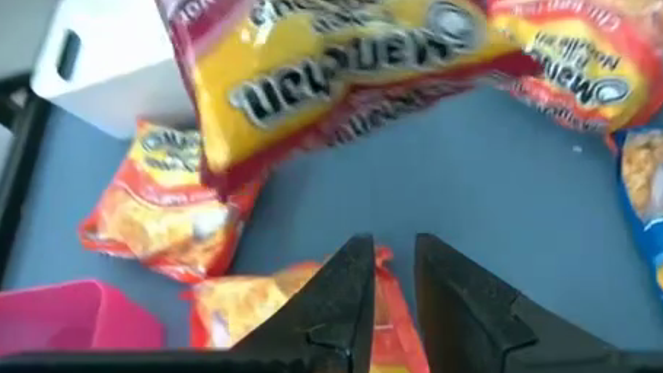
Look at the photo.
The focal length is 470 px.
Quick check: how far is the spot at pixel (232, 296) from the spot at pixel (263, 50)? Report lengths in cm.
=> 17.9 centimetres
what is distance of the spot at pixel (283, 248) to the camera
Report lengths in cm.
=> 33.2 centimetres
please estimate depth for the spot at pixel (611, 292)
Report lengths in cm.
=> 24.9 centimetres
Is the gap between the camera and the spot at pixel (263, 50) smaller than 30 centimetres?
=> Yes
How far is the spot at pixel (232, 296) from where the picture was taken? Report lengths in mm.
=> 284 millimetres
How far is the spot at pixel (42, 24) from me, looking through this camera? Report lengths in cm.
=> 230.1 centimetres
